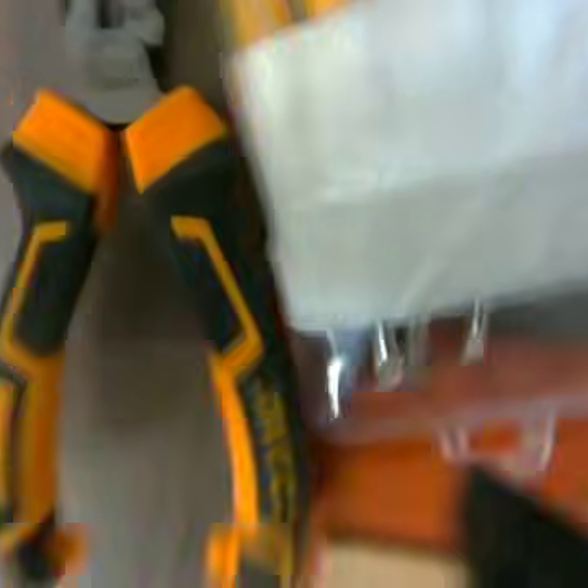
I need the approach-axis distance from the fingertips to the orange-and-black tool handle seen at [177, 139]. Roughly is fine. 0.03 m
